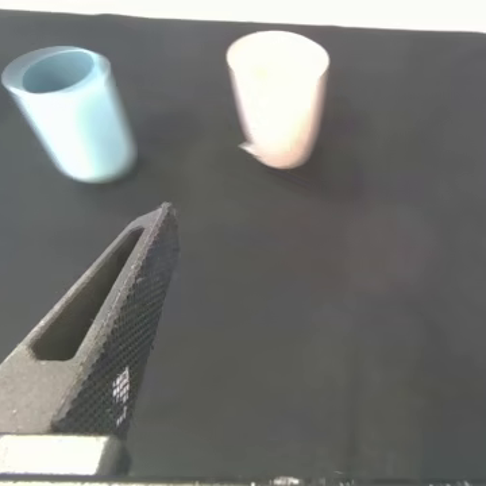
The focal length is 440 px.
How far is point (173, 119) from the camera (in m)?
0.477
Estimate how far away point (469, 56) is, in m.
0.569
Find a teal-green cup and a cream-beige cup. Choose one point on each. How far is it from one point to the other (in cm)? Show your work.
Teal-green cup: at (72, 114), depth ~ 35.0 cm
Cream-beige cup: at (277, 99), depth ~ 36.2 cm
Offset in the image plane ~ 16.5 cm
Depth offset = 36.2 - 35.0 = 1.2 cm
Straight-line distance = sqrt(offset in the image plane**2 + depth offset**2) = sqrt(16.5**2 + 1.2**2) = 16.5 cm
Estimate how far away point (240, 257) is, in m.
0.368
